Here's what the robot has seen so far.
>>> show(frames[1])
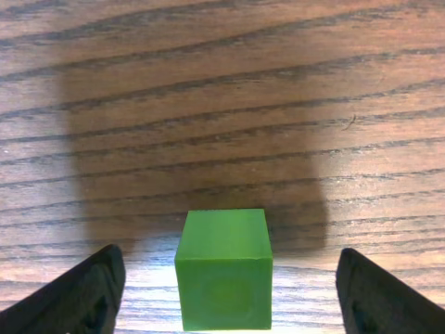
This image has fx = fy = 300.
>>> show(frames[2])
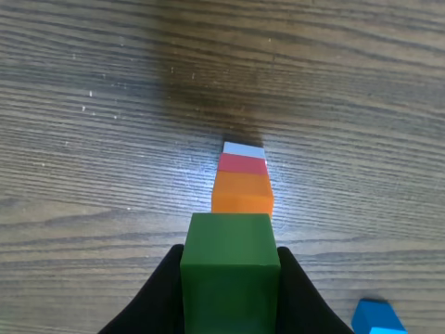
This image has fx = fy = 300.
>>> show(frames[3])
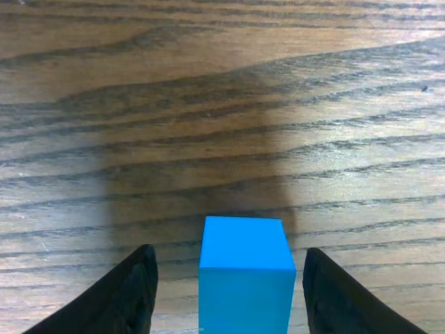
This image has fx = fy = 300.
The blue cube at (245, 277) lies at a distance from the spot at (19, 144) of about 78 mm.
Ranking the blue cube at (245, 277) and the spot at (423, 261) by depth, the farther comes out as the spot at (423, 261).
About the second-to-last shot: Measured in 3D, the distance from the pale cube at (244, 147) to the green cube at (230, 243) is 111 mm.
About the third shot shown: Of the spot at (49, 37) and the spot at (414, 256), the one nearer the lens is the spot at (49, 37).
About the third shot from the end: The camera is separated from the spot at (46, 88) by 96 mm.
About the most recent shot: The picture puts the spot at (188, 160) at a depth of 94 mm.
